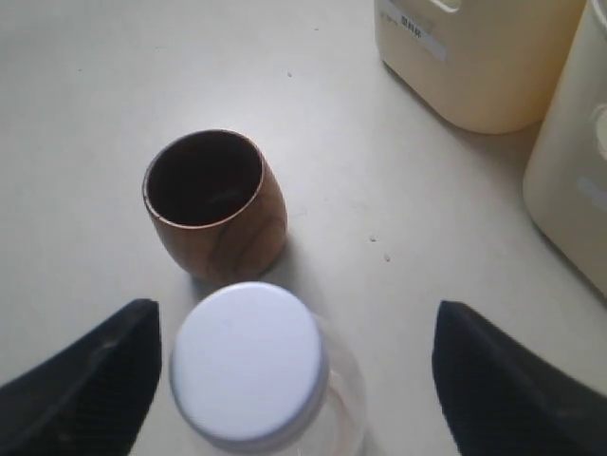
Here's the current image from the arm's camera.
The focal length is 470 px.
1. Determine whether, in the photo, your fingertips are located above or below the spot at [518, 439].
above
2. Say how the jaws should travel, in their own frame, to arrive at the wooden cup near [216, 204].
5 centimetres left; 3 centimetres down; 18 centimetres forward
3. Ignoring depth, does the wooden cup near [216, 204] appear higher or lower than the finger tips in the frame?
higher
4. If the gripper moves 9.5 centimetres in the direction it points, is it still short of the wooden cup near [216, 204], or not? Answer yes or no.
yes
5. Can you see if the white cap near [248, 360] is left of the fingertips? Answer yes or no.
yes
